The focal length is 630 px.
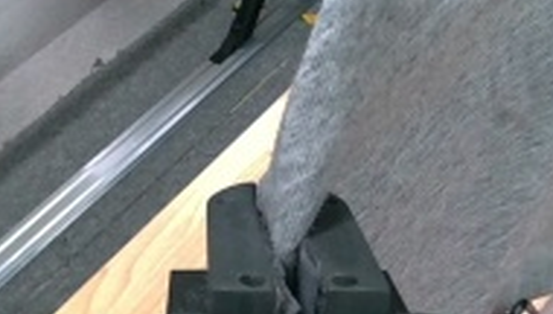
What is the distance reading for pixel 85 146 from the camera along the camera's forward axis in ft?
4.336

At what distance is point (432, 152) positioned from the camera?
0.484 feet

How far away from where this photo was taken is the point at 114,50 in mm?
1524

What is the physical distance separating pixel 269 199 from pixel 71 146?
1.306 metres

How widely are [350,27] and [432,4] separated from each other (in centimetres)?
2.0

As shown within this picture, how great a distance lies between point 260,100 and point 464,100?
1247 mm

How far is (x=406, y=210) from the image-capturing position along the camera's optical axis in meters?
0.153

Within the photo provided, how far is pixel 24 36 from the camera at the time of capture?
160.7cm

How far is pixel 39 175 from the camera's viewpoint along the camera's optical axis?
1280 mm

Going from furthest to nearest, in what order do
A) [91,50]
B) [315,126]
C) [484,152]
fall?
[91,50] → [484,152] → [315,126]

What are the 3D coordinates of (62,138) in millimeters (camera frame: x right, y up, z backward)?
(-469, 42, -1345)

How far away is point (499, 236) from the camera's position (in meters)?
0.190

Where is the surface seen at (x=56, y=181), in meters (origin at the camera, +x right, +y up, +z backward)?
(-0.455, -0.051, -1.263)

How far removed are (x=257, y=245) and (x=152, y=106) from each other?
4.352ft

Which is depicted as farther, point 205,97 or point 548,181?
point 205,97

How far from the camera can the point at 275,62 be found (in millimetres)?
1459

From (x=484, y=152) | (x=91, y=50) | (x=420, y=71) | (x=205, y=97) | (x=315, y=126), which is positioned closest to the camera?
(x=315, y=126)

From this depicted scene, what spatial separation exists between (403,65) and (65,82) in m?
1.467

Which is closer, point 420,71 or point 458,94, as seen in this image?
point 420,71

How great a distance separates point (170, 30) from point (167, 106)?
10.53 inches

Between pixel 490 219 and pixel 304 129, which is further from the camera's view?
pixel 490 219

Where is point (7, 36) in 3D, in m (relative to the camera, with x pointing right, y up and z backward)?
(-0.710, 0.320, -1.615)

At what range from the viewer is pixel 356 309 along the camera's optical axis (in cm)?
7.9
